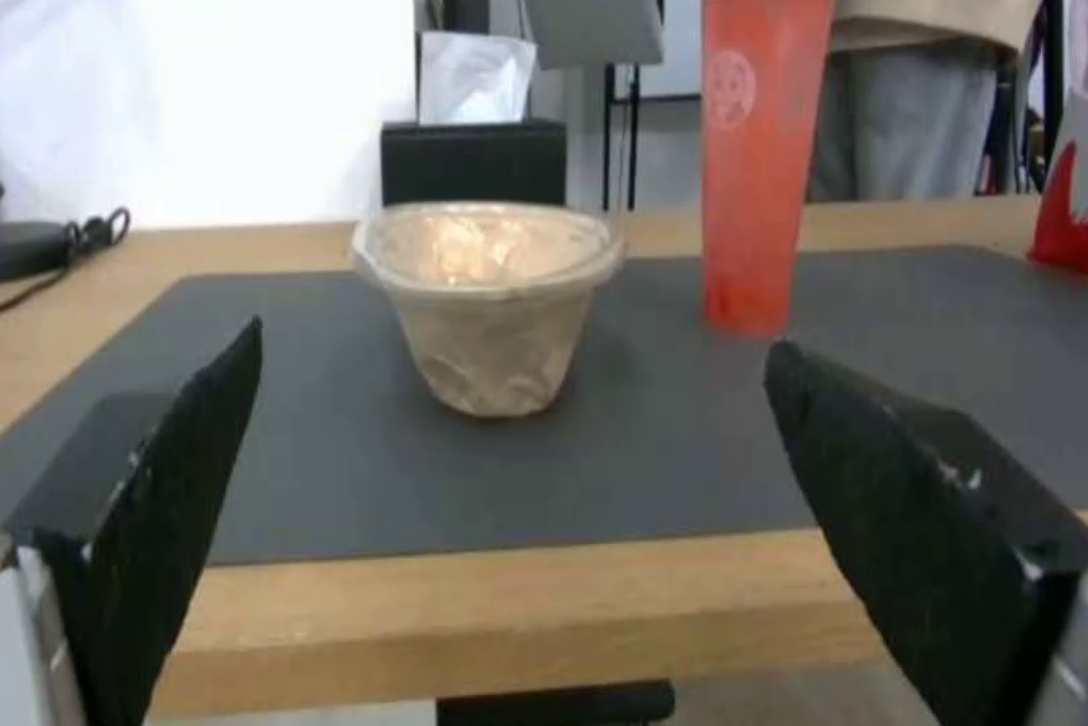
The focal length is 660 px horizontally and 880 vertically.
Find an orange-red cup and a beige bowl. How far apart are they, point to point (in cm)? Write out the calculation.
Orange-red cup: pixel (763, 146), depth ≈ 40.6 cm
Beige bowl: pixel (484, 309), depth ≈ 28.3 cm
Offset in the image plane ≈ 19.8 cm
Depth offset = 40.6 - 28.3 = 12.3 cm
Straight-line distance = √(offset in the image plane² + depth offset²) = √(19.8² + 12.3²) = 23.3 cm
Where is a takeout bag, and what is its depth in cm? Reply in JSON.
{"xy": [1075, 200], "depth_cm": 53.5}
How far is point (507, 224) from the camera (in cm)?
45.4
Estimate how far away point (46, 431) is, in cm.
35.4
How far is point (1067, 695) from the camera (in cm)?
7.1
